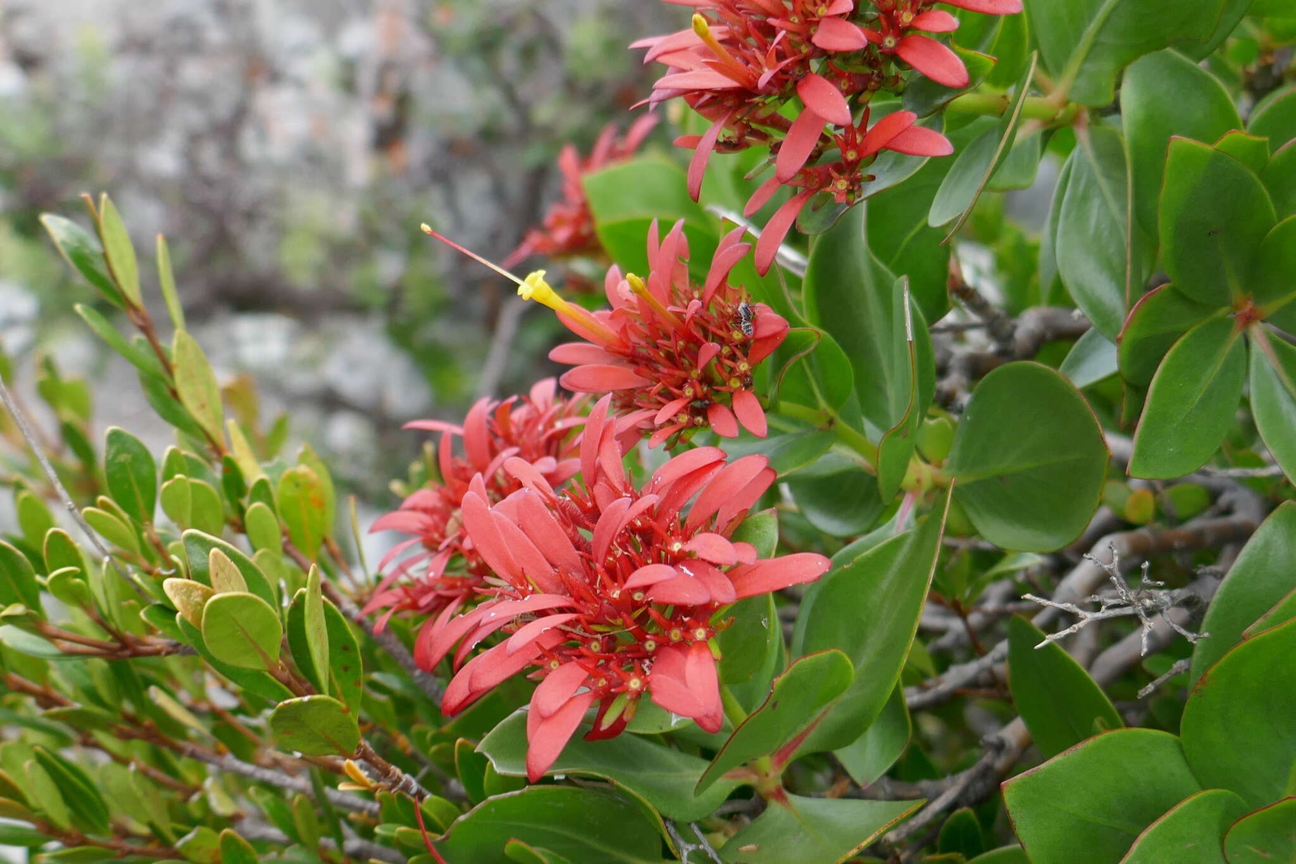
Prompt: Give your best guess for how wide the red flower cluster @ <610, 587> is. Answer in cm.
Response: 8.6

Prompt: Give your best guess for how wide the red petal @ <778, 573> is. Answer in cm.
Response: 0.7

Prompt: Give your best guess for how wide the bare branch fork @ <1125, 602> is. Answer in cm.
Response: 2.9

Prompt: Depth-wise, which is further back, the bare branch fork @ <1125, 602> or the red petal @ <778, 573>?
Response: bare branch fork

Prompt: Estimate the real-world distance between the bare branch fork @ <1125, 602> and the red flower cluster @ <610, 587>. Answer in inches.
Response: 5.3

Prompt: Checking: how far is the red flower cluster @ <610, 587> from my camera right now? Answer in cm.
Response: 27.5

